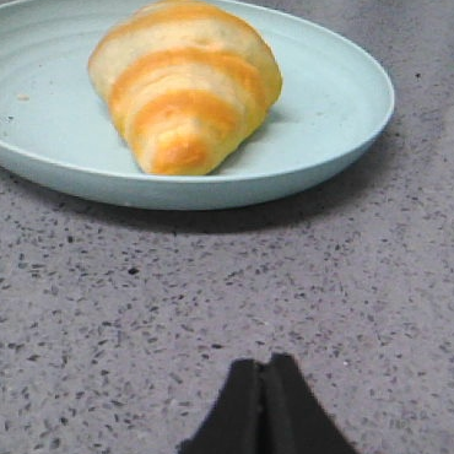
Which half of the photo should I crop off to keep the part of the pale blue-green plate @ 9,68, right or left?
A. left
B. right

B.

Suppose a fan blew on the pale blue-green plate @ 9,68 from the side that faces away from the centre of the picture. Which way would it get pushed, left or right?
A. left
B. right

B.

